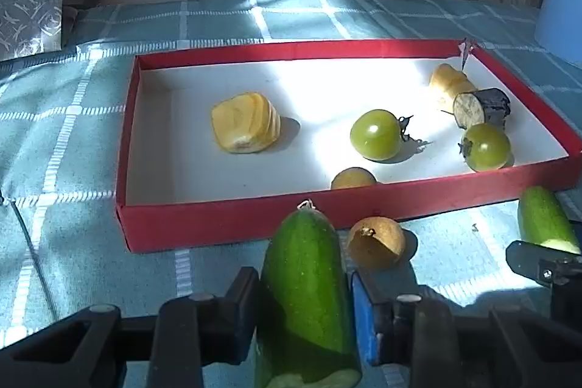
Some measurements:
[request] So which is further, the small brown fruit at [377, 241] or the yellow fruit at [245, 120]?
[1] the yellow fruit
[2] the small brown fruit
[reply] [1]
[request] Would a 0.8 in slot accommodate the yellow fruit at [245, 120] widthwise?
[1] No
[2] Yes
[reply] [1]
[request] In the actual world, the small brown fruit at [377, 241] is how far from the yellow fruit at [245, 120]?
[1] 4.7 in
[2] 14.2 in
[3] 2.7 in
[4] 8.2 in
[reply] [1]
